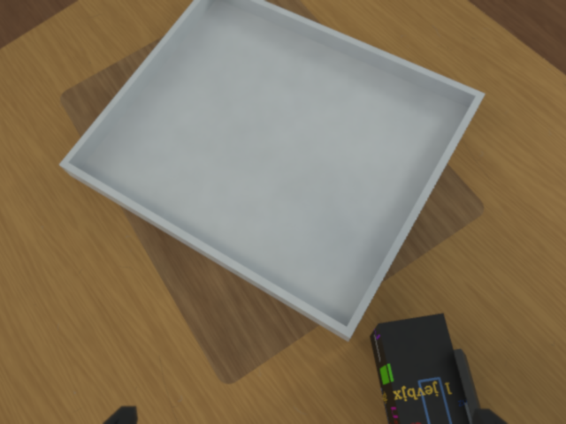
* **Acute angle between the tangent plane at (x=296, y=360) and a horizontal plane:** 0 deg
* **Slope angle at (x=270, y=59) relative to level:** 0 deg
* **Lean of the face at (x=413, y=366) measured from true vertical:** 90 deg
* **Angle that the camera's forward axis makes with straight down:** 22 deg
